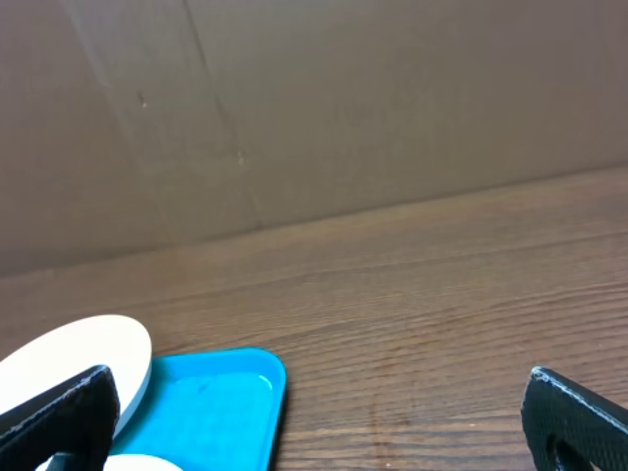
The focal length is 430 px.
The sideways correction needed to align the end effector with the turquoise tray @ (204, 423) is 3.5 inches left.
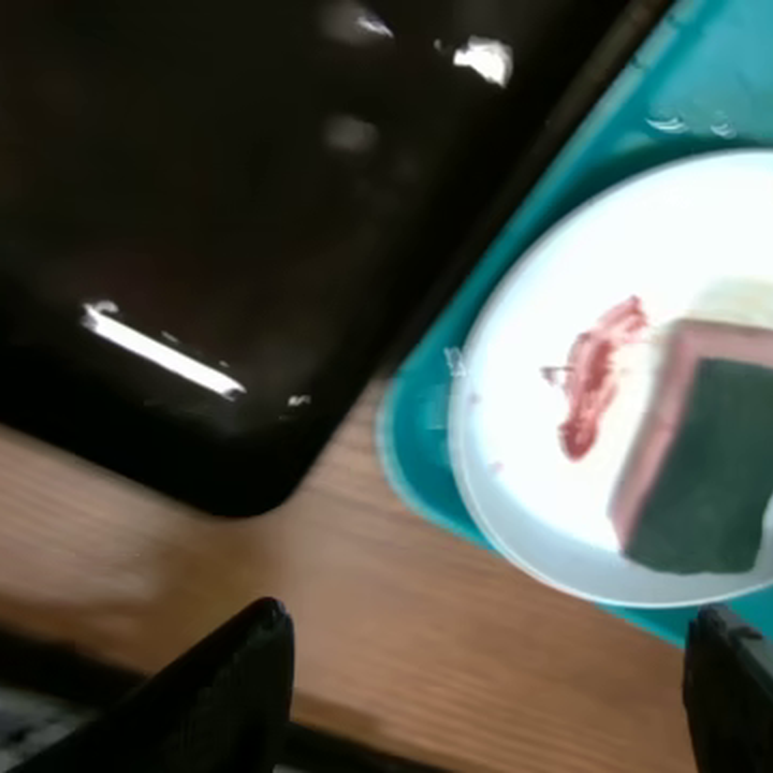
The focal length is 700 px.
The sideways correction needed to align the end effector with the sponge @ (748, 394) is 3.4 inches right.
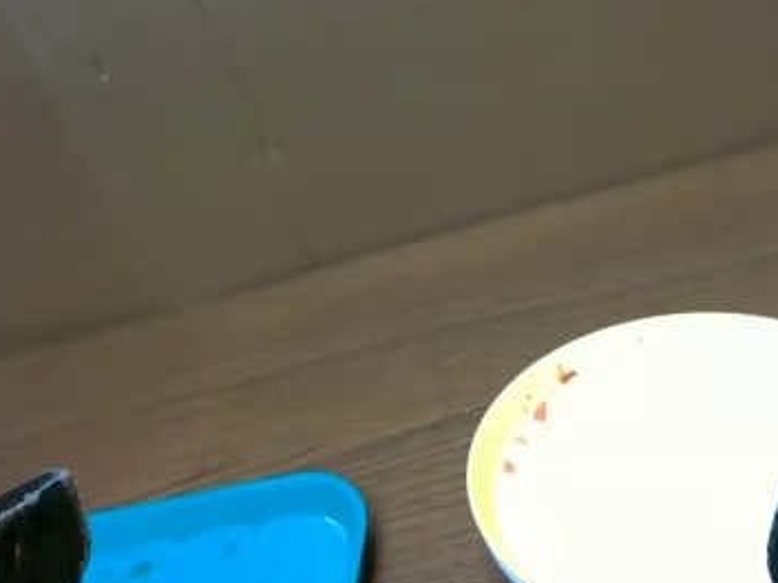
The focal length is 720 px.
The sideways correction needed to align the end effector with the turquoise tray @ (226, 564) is 3.9 inches left.
